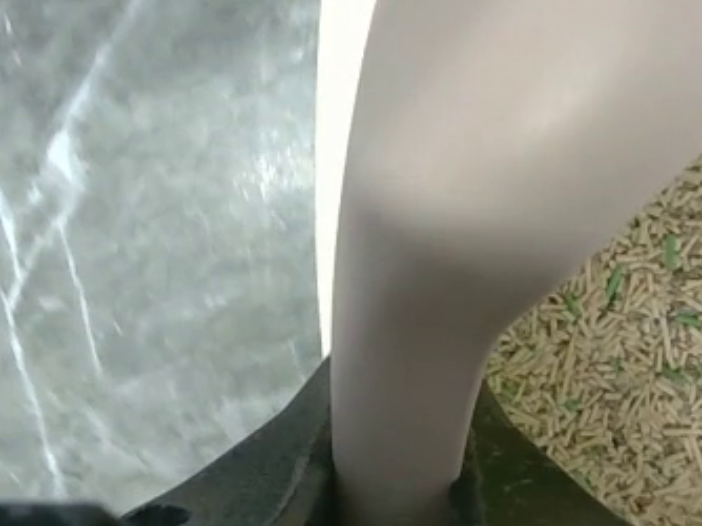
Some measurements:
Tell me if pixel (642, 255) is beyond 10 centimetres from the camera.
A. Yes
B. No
A
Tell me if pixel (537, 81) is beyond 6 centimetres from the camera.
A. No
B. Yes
B
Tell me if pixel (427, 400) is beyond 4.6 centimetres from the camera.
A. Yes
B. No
A
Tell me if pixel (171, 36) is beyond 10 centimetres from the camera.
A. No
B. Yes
B
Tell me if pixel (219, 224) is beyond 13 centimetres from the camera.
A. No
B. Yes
B
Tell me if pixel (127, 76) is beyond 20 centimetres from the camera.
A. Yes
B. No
A
